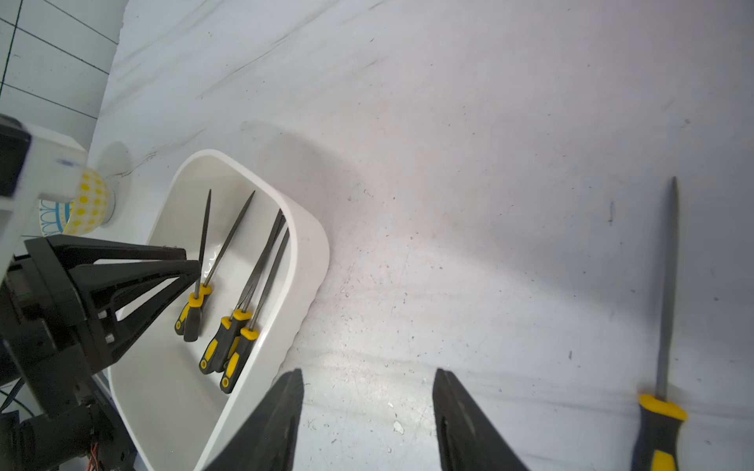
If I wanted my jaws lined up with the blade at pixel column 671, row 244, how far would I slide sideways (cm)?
17.5 cm right.
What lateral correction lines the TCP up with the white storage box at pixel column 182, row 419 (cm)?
18.5 cm left.
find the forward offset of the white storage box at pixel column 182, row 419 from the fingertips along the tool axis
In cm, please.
Roughly 9.3 cm.
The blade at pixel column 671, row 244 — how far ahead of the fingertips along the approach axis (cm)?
Roughly 7.4 cm.
